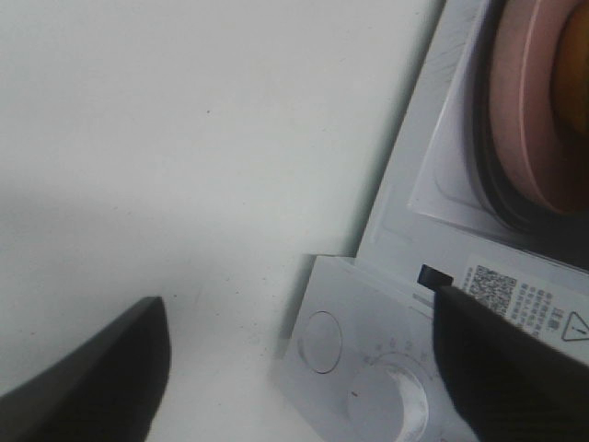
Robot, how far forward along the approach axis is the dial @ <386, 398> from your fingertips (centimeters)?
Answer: Something like 6.9 cm.
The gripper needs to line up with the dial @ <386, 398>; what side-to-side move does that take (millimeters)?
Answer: Estimate: 45 mm to the right.
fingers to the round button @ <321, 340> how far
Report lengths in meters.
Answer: Estimated at 0.165 m.
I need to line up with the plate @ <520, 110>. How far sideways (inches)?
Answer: 5.0 in to the right, more or less.
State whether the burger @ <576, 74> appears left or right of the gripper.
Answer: My answer: right.
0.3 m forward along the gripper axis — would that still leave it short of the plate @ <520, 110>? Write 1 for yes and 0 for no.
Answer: 0
